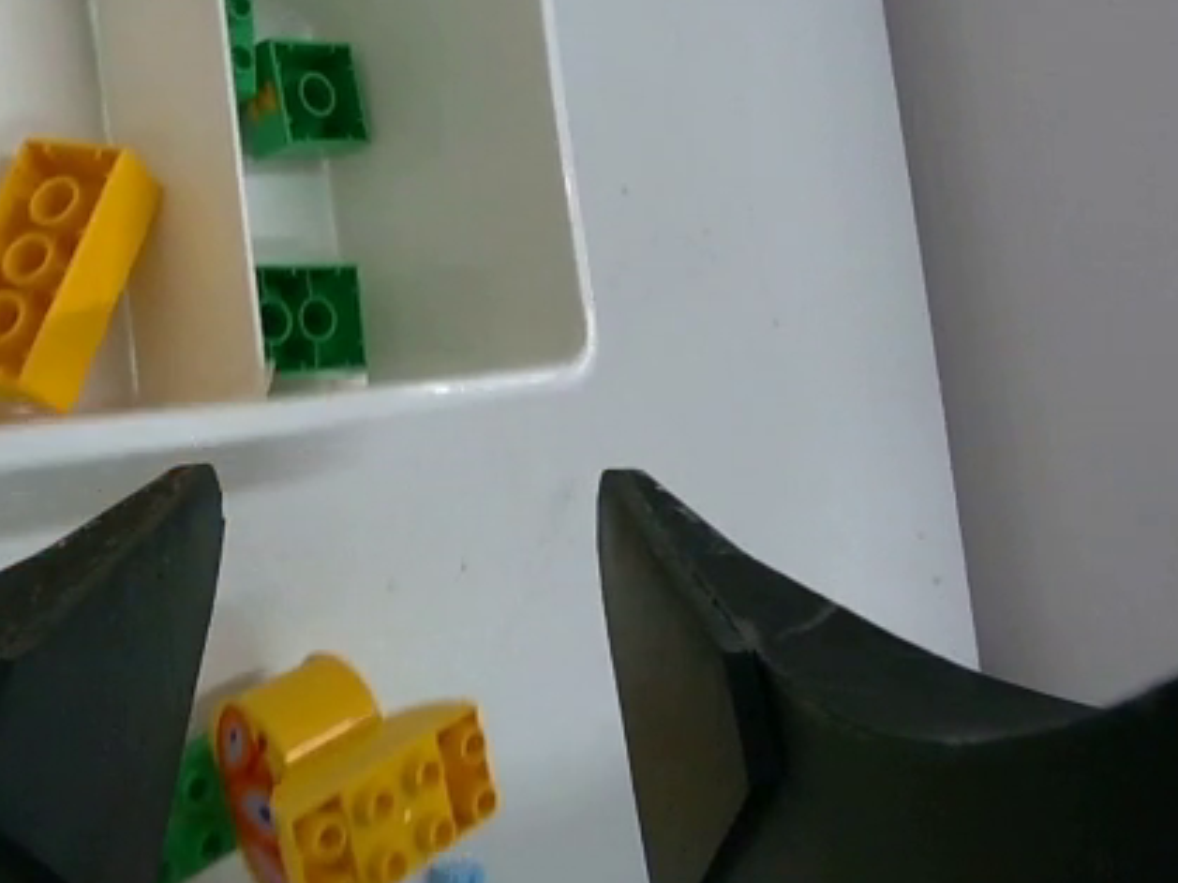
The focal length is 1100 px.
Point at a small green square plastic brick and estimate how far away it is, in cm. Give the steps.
Position in the image: (307, 111)
Opposite edges: (305, 40), (305, 156)
Apparent size = 156 - 40 = 116 px
Actual size ≈ 3.5 cm
Depth = focal length · actual size / apparent size = 1100 · 3.5 / 116 = 33.2 cm
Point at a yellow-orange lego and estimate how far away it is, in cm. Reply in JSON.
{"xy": [21, 321], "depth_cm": 25.2}
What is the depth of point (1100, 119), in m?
0.615
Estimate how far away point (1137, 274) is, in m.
0.610
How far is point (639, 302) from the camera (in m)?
0.464
